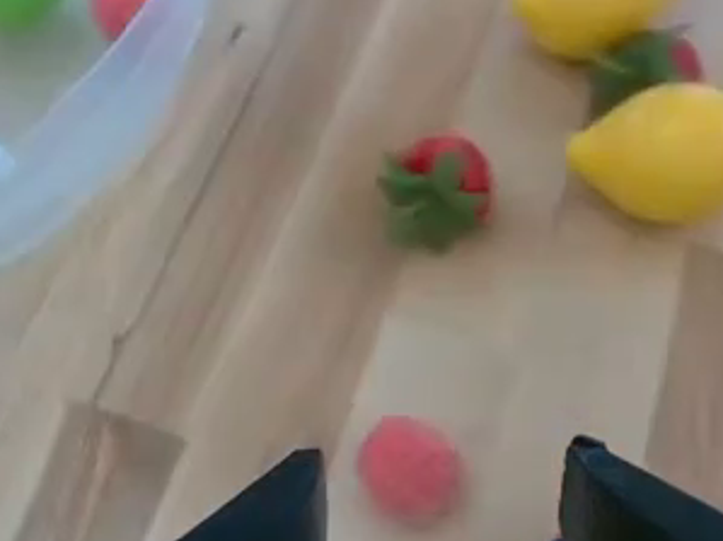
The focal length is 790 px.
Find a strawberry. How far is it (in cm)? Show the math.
Position in the image: (436, 179)
Opposite edges: (428, 139), (448, 248)
Apparent size = √((448 − 428)² + (248 − 139)²) = 111 px
Actual size ≈ 3.6 cm
Depth = focal length × actual size / apparent size = 790 × 3.6 / 111 = 25.6 cm
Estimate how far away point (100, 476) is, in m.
0.23
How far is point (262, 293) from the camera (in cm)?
25.7
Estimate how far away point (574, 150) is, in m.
0.25
